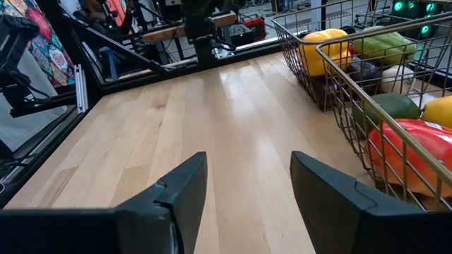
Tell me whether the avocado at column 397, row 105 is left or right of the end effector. right
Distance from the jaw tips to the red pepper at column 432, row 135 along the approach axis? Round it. roughly 3 in
